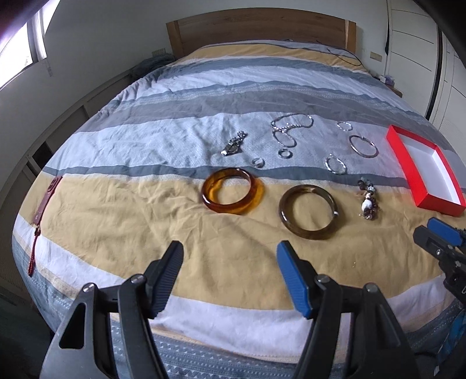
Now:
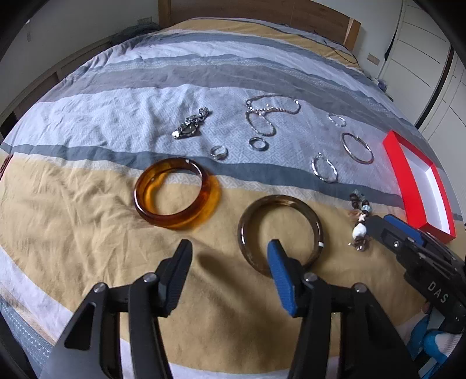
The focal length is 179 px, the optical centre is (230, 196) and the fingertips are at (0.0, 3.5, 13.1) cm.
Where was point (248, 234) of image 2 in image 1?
[286, 211]
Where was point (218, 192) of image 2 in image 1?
[262, 187]
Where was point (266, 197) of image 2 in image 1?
[295, 187]
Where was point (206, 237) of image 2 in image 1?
[258, 216]
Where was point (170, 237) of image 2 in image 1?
[233, 217]
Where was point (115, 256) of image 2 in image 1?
[192, 235]
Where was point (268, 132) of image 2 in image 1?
[291, 144]
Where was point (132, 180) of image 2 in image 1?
[197, 186]
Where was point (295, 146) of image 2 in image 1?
[311, 152]
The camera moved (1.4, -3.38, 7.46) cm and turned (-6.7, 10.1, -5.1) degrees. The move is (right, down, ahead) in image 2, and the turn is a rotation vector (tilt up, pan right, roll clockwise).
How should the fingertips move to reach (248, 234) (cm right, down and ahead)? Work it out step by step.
Same point in image 1: (286, 211)
Lens distortion: small
Without the rotation = (286, 211) rotated by (6.7, -10.1, 5.1) degrees = (252, 193)
Parallax in y = 193 − 234 = -41 px
Pixels from centre = 193 − 196 = -3 px
Depth = (focal length × move down − pixels from centre × move ahead) / parallax = (179 × (-3.38) − (-3) × 7.46) / (-41) = (-605.02 − (-22.38)) / (-41) = -582.64 / (-41) = 14.2 cm
Right of the camera = (x − centre x) × depth / focal length = (248 − 230) × 14.2 / 179 = 1.4 cm
Down from the camera = (y − centre y) × depth / focal length = (234 − 196) × 14.2 / 179 = 3.0 cm
From the fingertips = (right, down, depth) − fingertips = (1.4, 3.0, 14.2) − (0.0, 3.5, 13.1) = (1.4, -0.5, 1.1) cm
Would closing now pinch that exact spot? maybe
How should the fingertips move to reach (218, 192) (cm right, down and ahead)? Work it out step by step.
Same point in image 1: (262, 187)
Lens distortion: small
Without the rotation = (262, 187) rotated by (6.7, -10.1, 5.1) degrees = (232, 168)
Parallax in y = 168 − 192 = -24 px
Pixels from centre = 168 − 196 = -28 px
Depth = (focal length × move down − pixels from centre × move ahead) / parallax = (179 × (-3.38) − (-28) × 7.46) / (-24) = (-605.02 − (-208.88)) / (-24) = -396.14 / (-24) = 16.5 cm
Right of the camera = (x − centre x) × depth / focal length = (218 − 230) × 16.5 / 179 = -1.1 cm
Down from the camera = (y − centre y) × depth / focal length = (192 − 196) × 16.5 / 179 = -0.4 cm
From the fingertips = (right, down, depth) − fingertips = (-1.1, -0.4, 16.5) − (0.0, 3.5, 13.1) = (-1.1, -3.9, 3.4) cm
Would closing now pinch that exact spot? no
